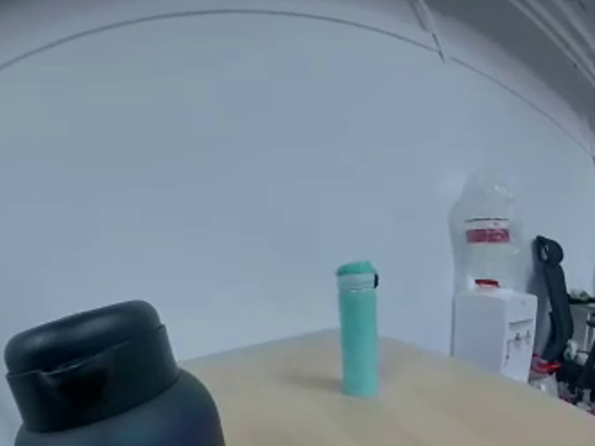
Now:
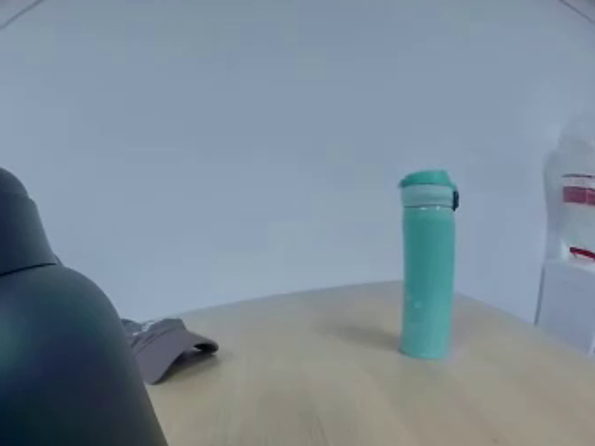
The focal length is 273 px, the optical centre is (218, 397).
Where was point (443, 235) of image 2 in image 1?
[369, 308]
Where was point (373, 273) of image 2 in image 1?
[306, 325]
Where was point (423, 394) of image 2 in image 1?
[364, 422]
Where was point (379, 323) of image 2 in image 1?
[321, 370]
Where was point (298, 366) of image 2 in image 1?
[268, 411]
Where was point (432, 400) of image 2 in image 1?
[371, 425]
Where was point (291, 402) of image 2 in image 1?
[272, 439]
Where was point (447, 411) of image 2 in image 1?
[382, 431]
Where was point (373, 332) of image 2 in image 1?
[319, 378]
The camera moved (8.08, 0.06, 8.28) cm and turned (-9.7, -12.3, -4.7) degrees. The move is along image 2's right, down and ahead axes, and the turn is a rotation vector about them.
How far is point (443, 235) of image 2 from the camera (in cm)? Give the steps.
Same point in image 1: (369, 308)
Lens distortion: too large to triangulate
Depth by eye ≈ 22.7 cm
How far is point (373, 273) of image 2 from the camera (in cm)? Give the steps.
Same point in image 1: (306, 325)
Lens distortion: too large to triangulate
Depth by eye ≈ 77.3 cm
